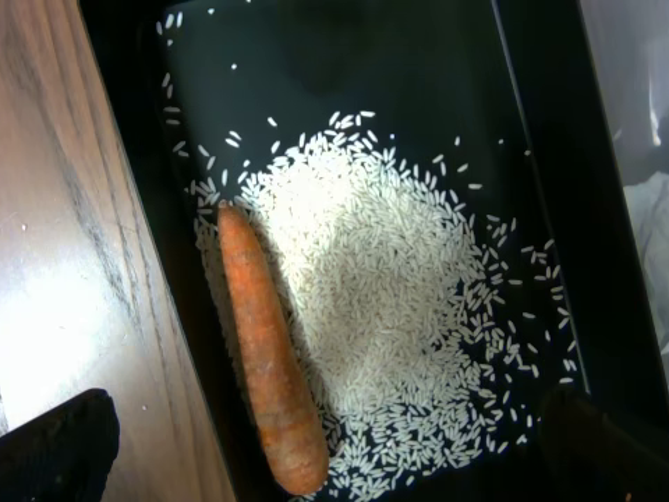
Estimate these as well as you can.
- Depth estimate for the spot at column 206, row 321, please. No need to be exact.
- Around 8 in
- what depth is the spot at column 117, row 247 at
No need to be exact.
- Around 8 in
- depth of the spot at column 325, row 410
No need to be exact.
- Around 8 in
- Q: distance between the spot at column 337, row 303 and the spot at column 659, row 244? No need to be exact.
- Around 6 in
